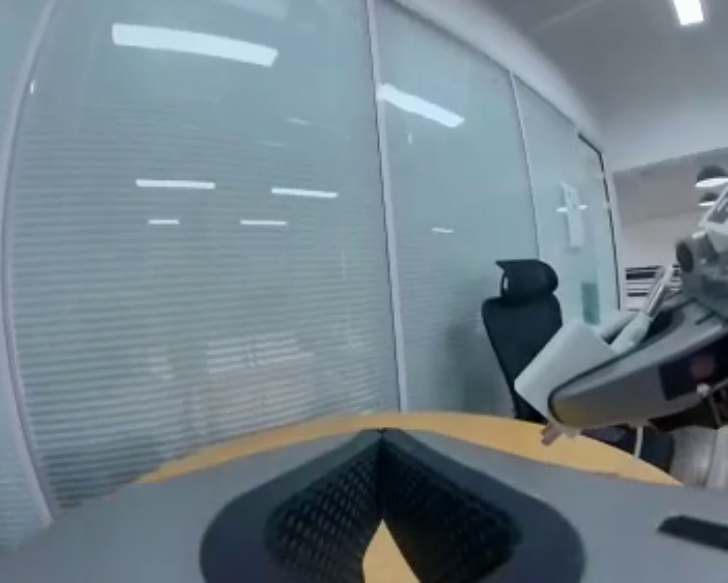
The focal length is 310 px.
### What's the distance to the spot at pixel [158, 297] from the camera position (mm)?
681 mm

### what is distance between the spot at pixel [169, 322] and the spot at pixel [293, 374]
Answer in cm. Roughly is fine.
36 cm

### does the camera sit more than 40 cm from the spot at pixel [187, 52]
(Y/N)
Y

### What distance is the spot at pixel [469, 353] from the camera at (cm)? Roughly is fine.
125 cm

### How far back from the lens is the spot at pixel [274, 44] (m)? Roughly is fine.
0.83 m

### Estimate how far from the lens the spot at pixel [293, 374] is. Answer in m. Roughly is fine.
0.86 m

